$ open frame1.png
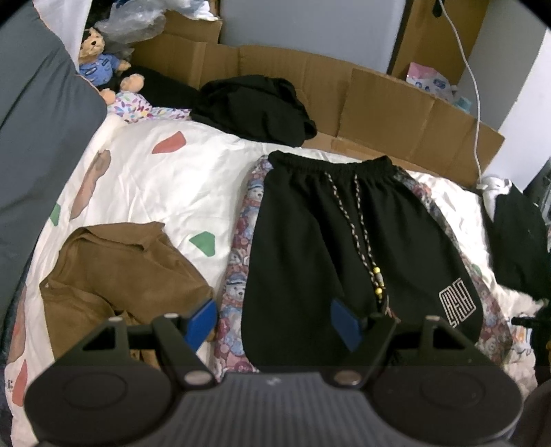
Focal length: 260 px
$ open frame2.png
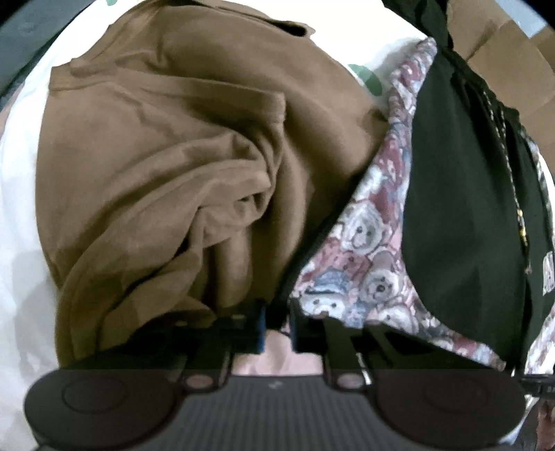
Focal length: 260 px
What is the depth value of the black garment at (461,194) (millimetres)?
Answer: About 277 mm.
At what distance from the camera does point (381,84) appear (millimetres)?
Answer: About 280 mm.
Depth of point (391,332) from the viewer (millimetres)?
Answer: About 85 mm.
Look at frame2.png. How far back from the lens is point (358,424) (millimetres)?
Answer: About 42 mm.
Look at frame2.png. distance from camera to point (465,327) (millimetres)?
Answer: About 247 mm.
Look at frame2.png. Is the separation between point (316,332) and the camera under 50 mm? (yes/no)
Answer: No.
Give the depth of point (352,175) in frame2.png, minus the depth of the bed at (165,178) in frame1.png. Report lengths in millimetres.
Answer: -257 mm.
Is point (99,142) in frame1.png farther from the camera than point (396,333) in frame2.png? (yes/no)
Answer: Yes.
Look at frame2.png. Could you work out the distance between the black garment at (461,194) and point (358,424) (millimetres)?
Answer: About 351 mm.
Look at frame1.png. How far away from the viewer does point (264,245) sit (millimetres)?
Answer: About 414 mm.
